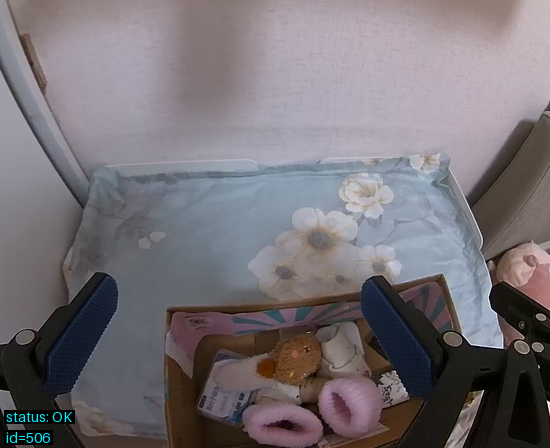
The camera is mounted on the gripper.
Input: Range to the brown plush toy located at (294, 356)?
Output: 31.2 cm
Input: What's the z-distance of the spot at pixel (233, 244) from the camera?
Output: 45.4 cm
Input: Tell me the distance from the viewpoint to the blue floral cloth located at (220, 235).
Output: 46.0 cm
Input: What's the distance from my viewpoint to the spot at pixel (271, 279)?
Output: 43.0 cm
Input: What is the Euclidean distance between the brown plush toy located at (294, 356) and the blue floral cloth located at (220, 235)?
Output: 23.0 cm
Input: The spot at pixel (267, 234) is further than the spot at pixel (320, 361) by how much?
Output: 14.6 cm
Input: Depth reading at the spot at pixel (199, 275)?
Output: 42.1 cm
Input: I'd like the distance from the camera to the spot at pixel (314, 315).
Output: 34.2 cm
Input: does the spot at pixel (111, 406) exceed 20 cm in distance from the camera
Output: yep
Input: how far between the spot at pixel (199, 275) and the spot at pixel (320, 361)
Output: 21.7 cm
